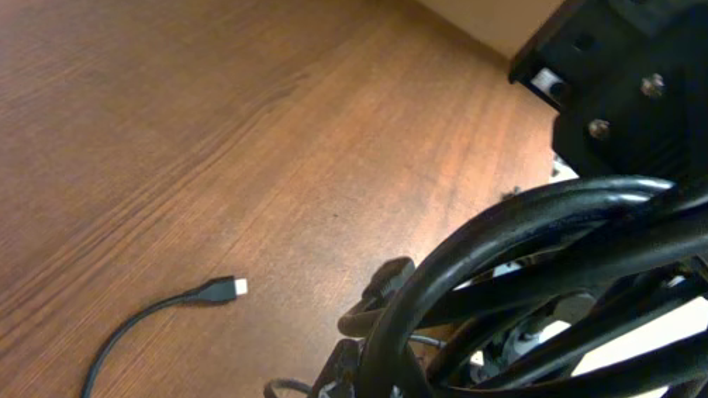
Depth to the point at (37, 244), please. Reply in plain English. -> Along the camera's viewing axis, the point at (37, 244) is 14.9 in out.
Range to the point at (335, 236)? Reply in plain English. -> The camera sees the point at (335, 236) at a depth of 19.1 in.
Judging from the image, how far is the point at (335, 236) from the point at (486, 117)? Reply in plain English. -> In the real scene, the point at (335, 236) and the point at (486, 117) are separated by 14.7 in, point to point.
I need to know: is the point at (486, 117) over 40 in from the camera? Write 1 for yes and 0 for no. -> 0
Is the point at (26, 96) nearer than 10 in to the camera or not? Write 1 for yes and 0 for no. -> 0
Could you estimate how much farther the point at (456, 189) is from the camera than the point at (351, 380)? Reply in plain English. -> The extra depth of the point at (456, 189) over the point at (351, 380) is 20.6 in.
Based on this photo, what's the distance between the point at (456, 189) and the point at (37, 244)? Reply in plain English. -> The straight-line distance between the point at (456, 189) and the point at (37, 244) is 17.7 in.
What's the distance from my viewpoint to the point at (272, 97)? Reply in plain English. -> The point at (272, 97) lies at roughly 22.5 in from the camera.
